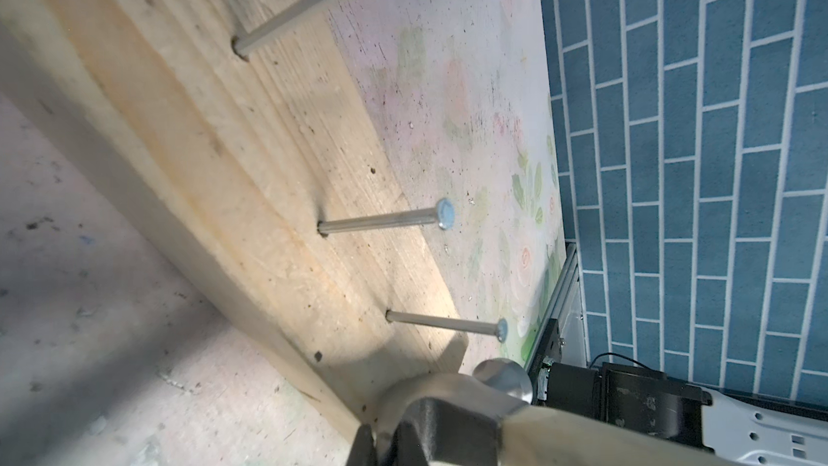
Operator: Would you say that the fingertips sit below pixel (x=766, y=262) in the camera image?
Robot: Yes.
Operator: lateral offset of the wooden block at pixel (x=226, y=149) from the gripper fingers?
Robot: Maybe 4.1 cm left.
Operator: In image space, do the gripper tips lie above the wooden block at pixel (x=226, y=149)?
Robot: No.
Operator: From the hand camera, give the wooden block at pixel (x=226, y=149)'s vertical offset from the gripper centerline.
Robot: Roughly 6.9 cm up.
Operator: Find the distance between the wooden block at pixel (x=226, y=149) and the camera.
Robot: I'd say 8.6 cm.
